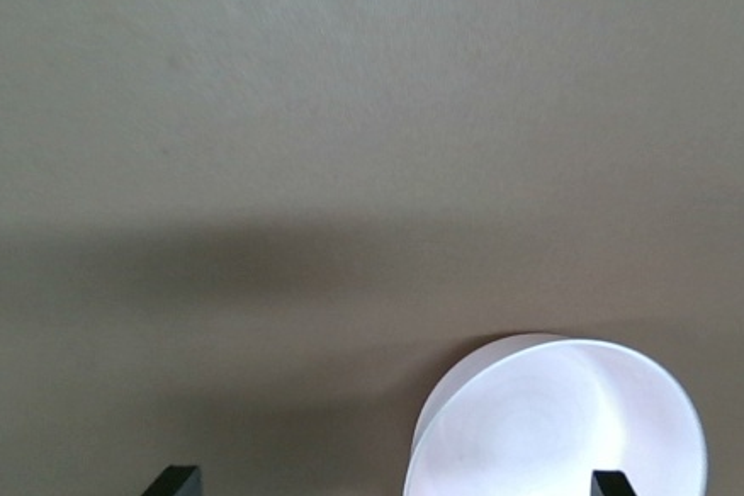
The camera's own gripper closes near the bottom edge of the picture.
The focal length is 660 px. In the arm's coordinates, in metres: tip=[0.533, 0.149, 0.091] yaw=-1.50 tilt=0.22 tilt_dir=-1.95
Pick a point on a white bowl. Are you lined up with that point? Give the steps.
White bowl: pixel (539, 411)
Going straight down, the gripper lands at: (363, 345)
Gap right in the image ≈ 0.074 m
Gap up in the image ≈ -0.036 m
Image right, in the arm's axes = (cos(yaw), sin(yaw)) = (cos(-1.50), sin(-1.50)) = (0.071, -0.997)
Image up, in the arm's axes = (-sin(yaw), cos(yaw)) = (0.997, 0.071)
Move = gap right · image right + gap up · image up = 0.074 · (0.071, -0.997) + (-0.036) · (0.997, 0.071) = (-0.031, -0.076) m
Target = tip + move = (0.533, 0.149) + (-0.031, -0.076) = (0.502, 0.073) m
Length of the move = √((-0.031)² + (-0.076)²) = 0.082 m
Lined up (within 0.02 m)? 0.082 ≥ 0.02, so no
